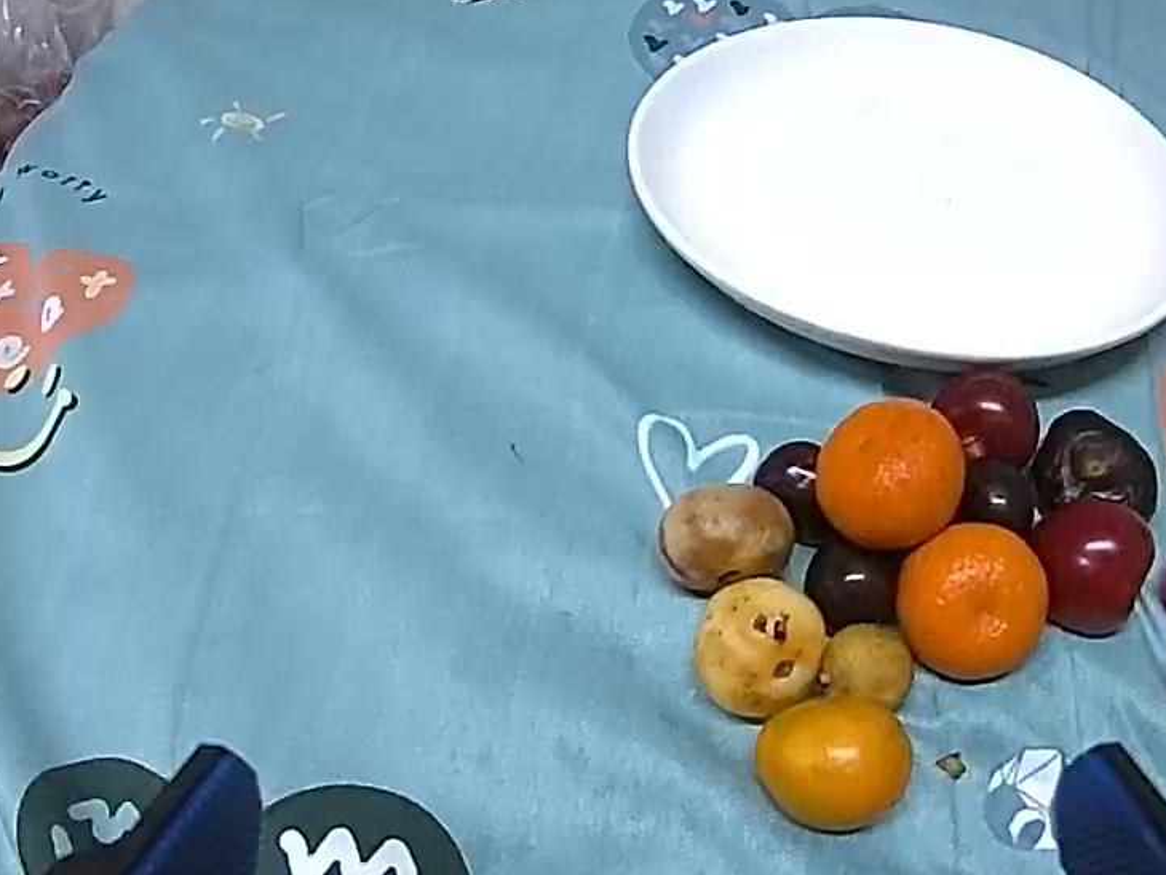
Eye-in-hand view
the depth move for the brownish-yellow fruit @ <756, 657> to reach the white plate @ <898, 189>, relative to the camera, is farther
In image terms, the vertical direction the brownish-yellow fruit @ <756, 657> must move to reach the white plate @ <898, 189> is up.
